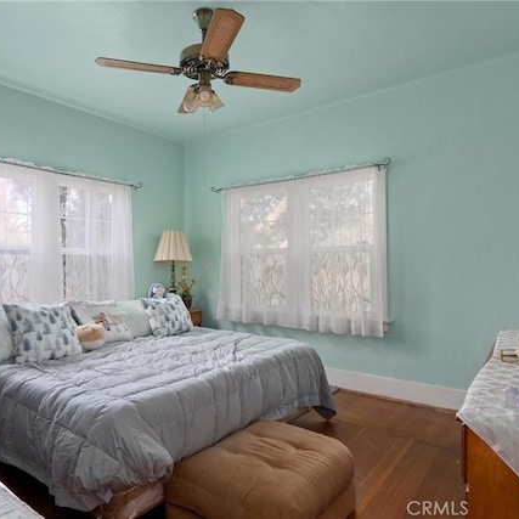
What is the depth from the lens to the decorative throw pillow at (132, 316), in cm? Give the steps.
Edge pixels: (127, 300), (143, 336)
Physical size parallel to the image plane: about 32.5 cm
Apparent size = sqrt((143 - 127)^2 + (336 - 300)^2) = 39 px
Focal length: about 400 px
Distance = focal length * physical size / apparent size = 400 * 32.5 / 39 = 333.3 cm
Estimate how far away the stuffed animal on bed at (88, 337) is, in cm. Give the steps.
Edge pixels: (75, 331), (106, 331)
Physical size parallel to the image plane: about 21.3 cm
Apparent size = 106 - 75 = 31 px
Distance = focal length * physical size / apparent size = 400 * 21.3 / 31 = 274.8 cm
